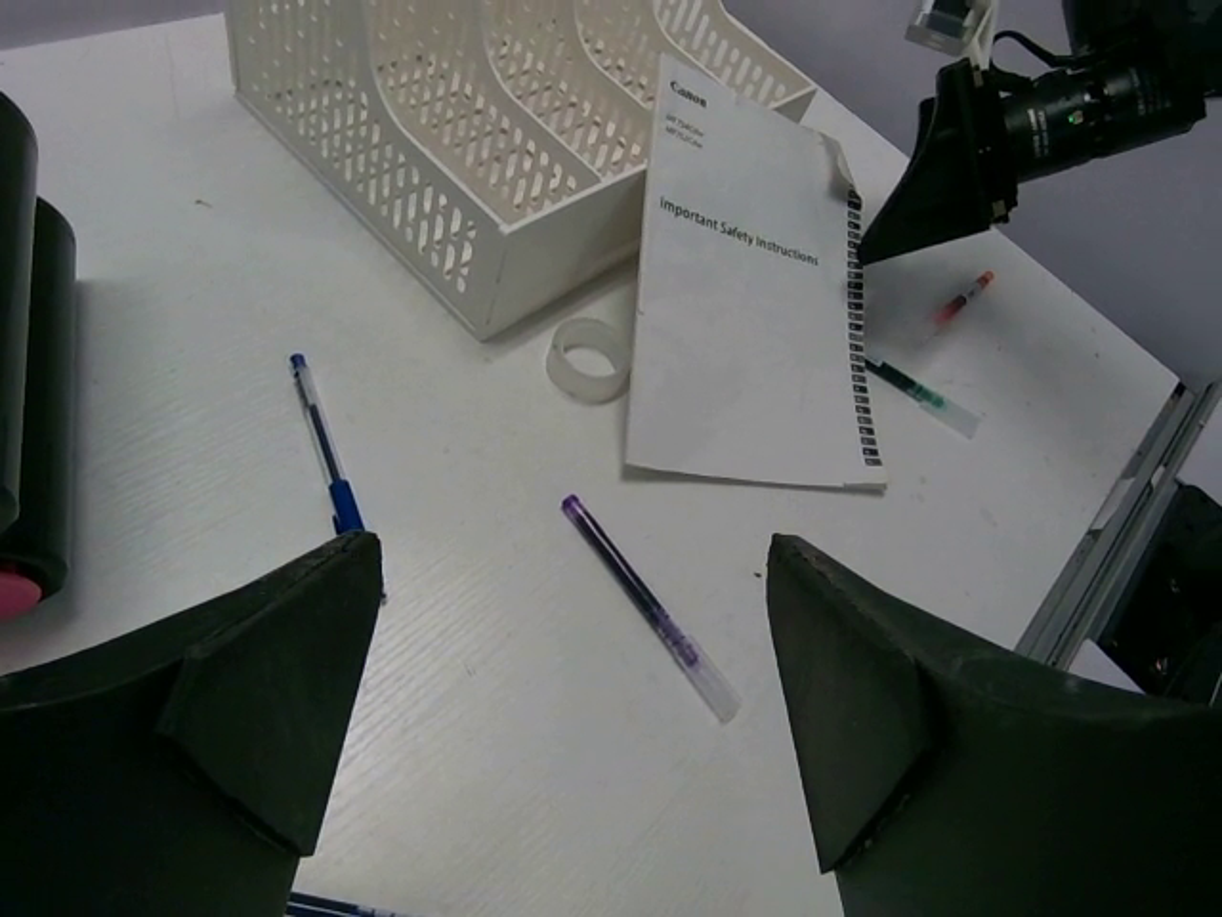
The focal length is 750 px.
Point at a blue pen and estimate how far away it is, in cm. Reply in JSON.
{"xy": [346, 516], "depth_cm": 37.3}
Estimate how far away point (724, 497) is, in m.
0.454
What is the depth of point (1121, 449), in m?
0.589
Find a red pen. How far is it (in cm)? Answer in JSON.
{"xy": [944, 316], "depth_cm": 61.1}
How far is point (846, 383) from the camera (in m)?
0.512
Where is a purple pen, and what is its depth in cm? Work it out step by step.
Position in the image: (697, 667)
Endpoints: (569, 496), (734, 716)
Span in pixels = sqrt((734 - 569)^2 + (716 - 496)^2) = 275 px
Physical span: about 14.5 cm
Depth = focal length * physical span / span in pixels = 750 * 14.5 / 275 = 39.5 cm
